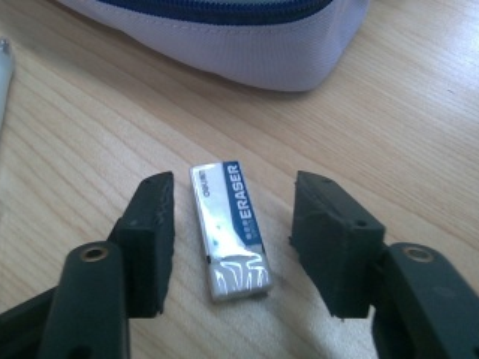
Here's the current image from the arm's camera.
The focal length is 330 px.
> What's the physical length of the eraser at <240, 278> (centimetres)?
End to end, the eraser at <240, 278> spans about 4.3 centimetres.
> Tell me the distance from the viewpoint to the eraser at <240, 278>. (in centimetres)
Looking through the camera, the eraser at <240, 278> is about 9.3 centimetres away.
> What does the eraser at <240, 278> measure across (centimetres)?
From the image, the width of the eraser at <240, 278> is estimated at 1.7 centimetres.
